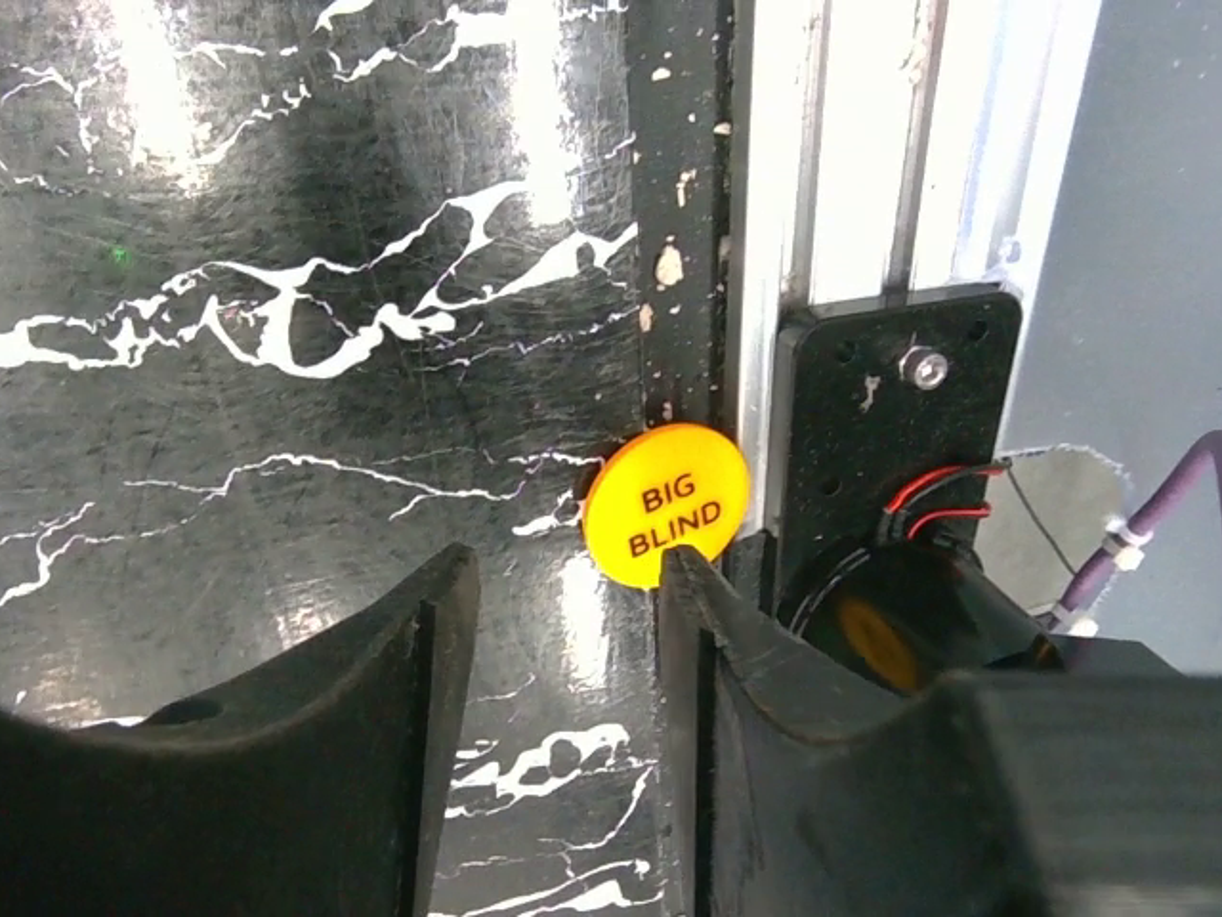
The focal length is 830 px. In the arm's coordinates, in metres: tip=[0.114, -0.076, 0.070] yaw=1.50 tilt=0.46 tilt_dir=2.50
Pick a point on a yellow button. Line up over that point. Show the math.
Yellow button: pixel (669, 488)
Spot straight below the gripper: (504, 423)
Error right in the picture ≈ 0.042 m
Error up in the picture ≈ -0.022 m
Picture right, in the arm's axes = (cos(yaw), sin(yaw)) = (cos(1.50), sin(1.50)) = (0.071, 0.997)
Picture up, in the arm's axes = (-sin(yaw), cos(yaw)) = (-0.997, 0.071)
Move = error right × picture right + error up × picture up = 0.042 × (0.071, 0.997) + (-0.022) × (-0.997, 0.071) = (0.025, 0.040) m
Goal = tip + move = (0.114, -0.076) + (0.025, 0.040) = (0.139, -0.036) m
Length of the move = √(0.025² + 0.040²) = 0.047 m
Already lined up (within 0.02 m)? 0.047 ≥ 0.02, so no
